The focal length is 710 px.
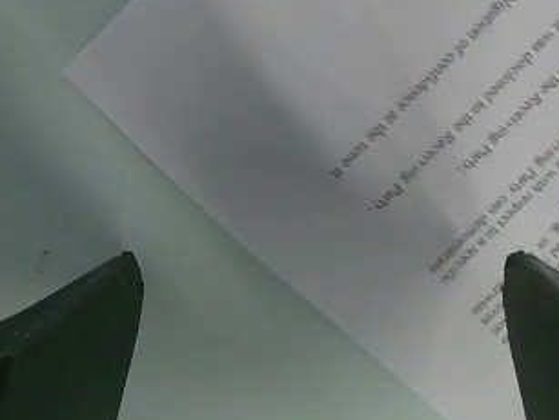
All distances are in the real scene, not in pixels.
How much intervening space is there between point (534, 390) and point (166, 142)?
0.285ft

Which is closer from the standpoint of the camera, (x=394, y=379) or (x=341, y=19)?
(x=341, y=19)

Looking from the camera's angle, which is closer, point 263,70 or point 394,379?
point 263,70

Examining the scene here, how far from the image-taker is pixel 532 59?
0.522ft

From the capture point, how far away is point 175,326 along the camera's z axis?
0.543ft

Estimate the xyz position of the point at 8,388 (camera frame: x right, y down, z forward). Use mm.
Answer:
(-34, 22, 95)

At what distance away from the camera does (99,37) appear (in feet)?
0.470

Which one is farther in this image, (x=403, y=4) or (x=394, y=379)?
(x=394, y=379)

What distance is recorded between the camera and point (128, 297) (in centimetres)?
14.8

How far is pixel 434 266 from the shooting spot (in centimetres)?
17.1

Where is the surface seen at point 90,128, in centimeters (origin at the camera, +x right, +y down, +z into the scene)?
(-3.8, -1.7, 14.9)

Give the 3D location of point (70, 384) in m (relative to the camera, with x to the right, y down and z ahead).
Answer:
(-0.033, 0.027, 0.117)

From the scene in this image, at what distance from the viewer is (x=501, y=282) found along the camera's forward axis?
176 millimetres

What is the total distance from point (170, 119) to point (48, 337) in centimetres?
5.8

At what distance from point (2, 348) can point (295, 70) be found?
0.081 meters

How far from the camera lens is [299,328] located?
171mm

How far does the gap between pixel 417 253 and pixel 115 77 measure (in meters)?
0.078

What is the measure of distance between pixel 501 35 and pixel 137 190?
8.6 cm

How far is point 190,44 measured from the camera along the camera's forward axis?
0.146m

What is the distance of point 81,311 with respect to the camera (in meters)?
0.121

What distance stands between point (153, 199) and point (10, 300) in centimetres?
3.7
